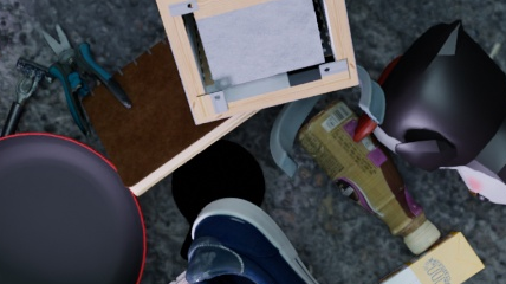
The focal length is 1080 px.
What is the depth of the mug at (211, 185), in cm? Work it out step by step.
Opposite edges: (171, 193), (261, 166)
True size ≈ 9.0 cm
Size in the image = √((261 − 171)² + (193 − 166)²) = 94 px
Distance = focal length × true size / size in the image = 1080 × 9.0 / 94 = 103.4 cm
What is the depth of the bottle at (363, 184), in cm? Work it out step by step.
Opposite edges: (314, 114), (430, 247)
True size ≈ 17.1 cm
Size in the image = √((430 − 314)² + (247 − 114)²) = 176 px
Distance = focal length × true size / size in the image = 1080 × 17.1 / 176 = 104.9 cm
